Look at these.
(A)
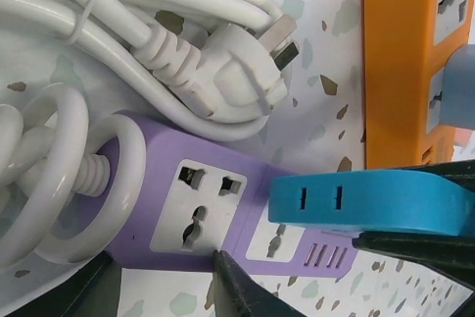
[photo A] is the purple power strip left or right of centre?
right
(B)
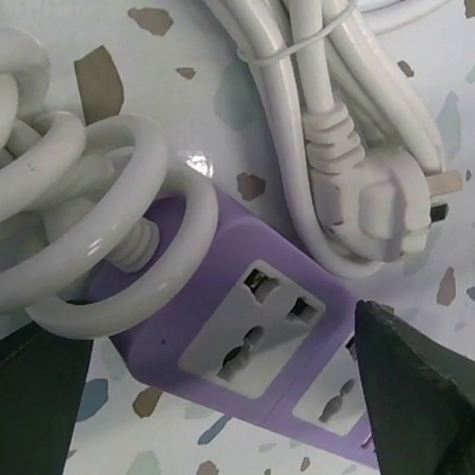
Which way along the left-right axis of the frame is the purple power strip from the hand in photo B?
left
